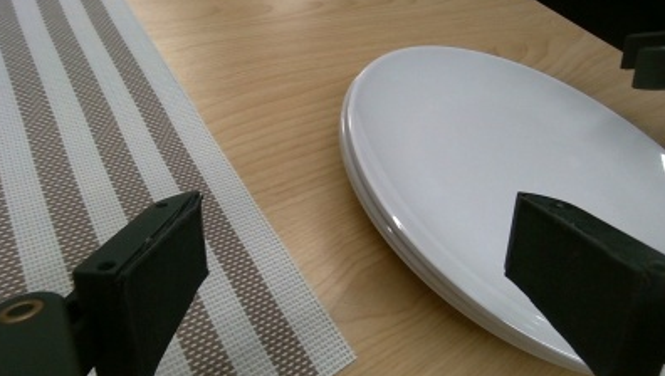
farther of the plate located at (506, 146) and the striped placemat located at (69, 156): The plate.
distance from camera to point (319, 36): 27cm.
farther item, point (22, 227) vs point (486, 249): Point (486, 249).
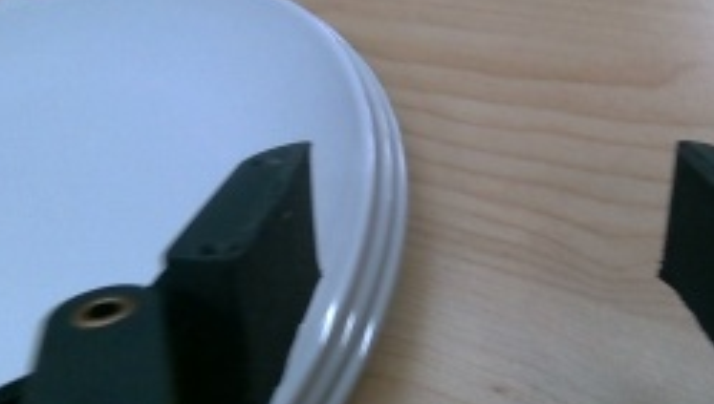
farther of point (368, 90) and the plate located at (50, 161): The plate located at (50, 161).
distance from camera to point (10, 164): 21cm.
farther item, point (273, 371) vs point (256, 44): Point (256, 44).
